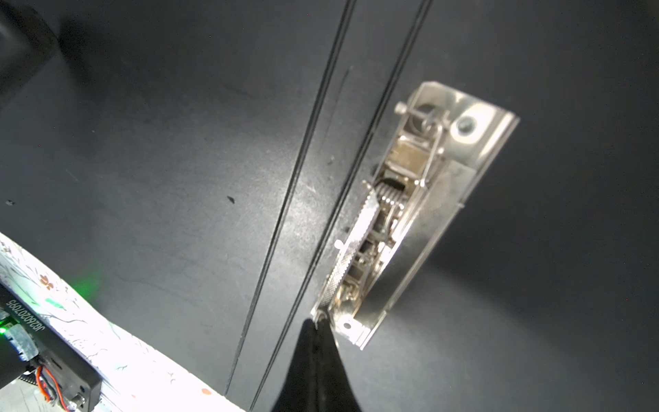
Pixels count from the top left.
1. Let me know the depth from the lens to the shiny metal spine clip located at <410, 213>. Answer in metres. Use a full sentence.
The range from the camera to the shiny metal spine clip located at <410, 213> is 0.077 metres.
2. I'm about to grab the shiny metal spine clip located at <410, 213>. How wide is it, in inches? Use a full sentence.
Width-wise, the shiny metal spine clip located at <410, 213> comes in at 1.2 inches.
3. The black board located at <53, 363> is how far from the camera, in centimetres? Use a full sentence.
The range from the camera to the black board located at <53, 363> is 22.6 centimetres.
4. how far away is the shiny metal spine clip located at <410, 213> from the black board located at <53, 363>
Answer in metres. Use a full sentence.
Measured in 3D, the distance from the black board located at <53, 363> to the shiny metal spine clip located at <410, 213> is 0.358 metres.
